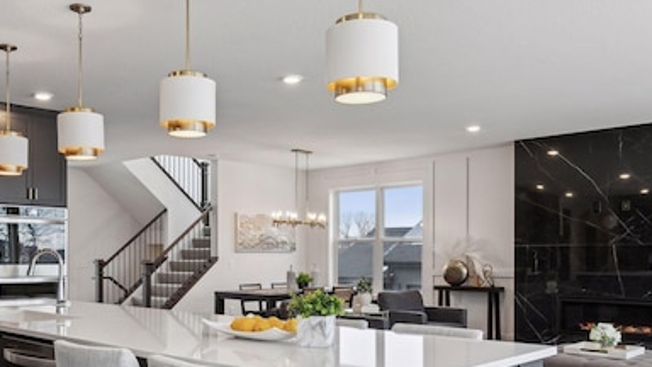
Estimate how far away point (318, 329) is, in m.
2.527
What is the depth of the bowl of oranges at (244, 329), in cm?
273.6
